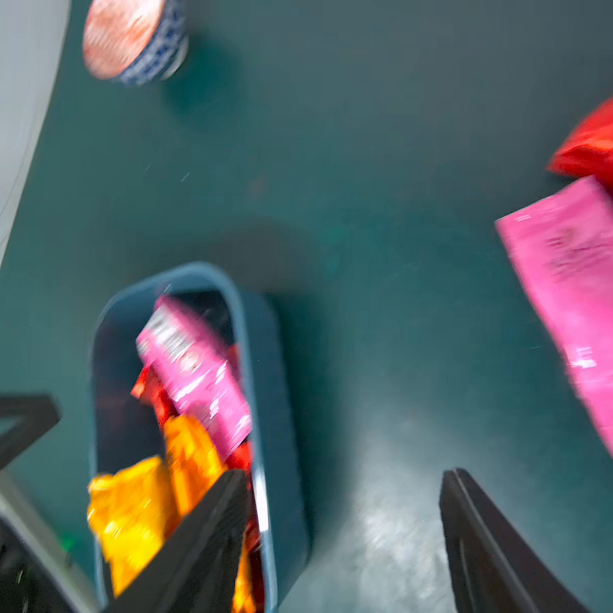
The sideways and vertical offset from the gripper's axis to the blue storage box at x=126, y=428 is 18 centimeters left and 14 centimeters down.
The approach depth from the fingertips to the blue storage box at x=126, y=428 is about 16 centimeters.
